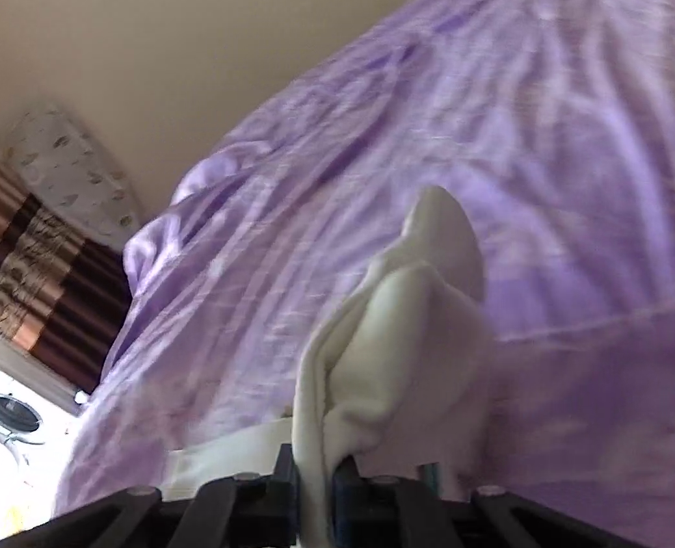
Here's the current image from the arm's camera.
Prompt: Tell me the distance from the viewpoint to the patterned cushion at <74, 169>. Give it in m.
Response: That's 1.718 m.

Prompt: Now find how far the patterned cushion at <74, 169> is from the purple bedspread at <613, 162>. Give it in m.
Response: Estimated: 1.900 m.

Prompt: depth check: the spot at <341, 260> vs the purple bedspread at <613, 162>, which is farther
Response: I'd go with the spot at <341, 260>.

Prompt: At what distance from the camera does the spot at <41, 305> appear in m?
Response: The camera is 1.468 m from the spot at <41, 305>.

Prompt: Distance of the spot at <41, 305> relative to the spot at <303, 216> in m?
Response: It comes to 1.325 m.

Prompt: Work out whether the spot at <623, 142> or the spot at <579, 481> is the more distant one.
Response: The spot at <623, 142>, by depth.

